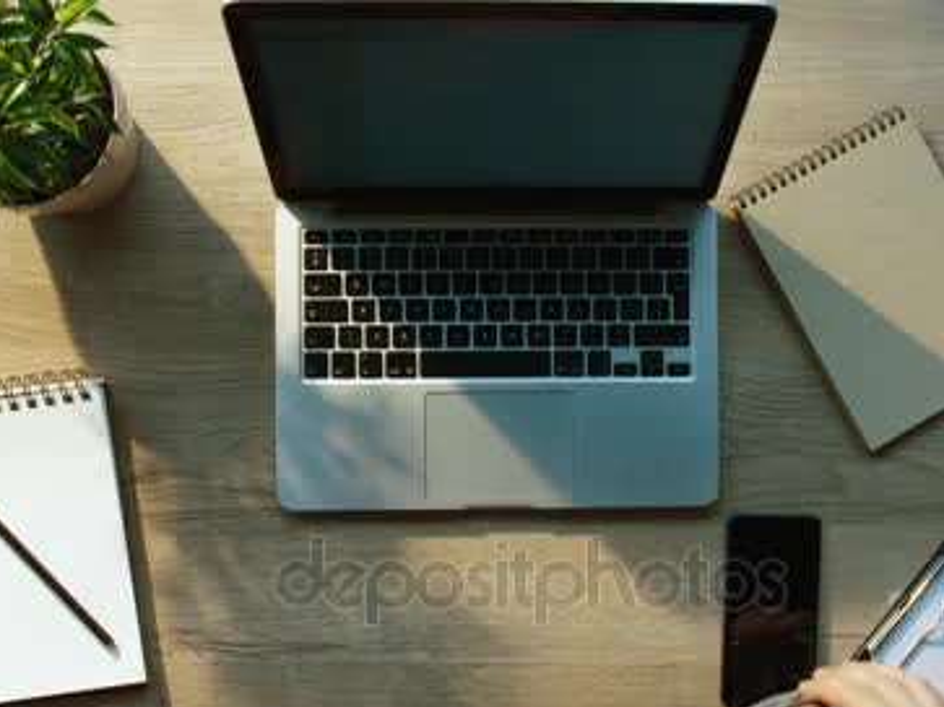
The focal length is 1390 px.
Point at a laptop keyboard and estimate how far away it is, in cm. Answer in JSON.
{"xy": [495, 305], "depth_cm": 98.1}
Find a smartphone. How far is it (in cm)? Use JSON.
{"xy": [768, 606], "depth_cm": 99.1}
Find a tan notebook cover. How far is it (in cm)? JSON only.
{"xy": [885, 276], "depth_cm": 100.7}
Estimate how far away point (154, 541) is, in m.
0.99
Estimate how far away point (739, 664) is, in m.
0.99
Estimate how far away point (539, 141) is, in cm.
90.0
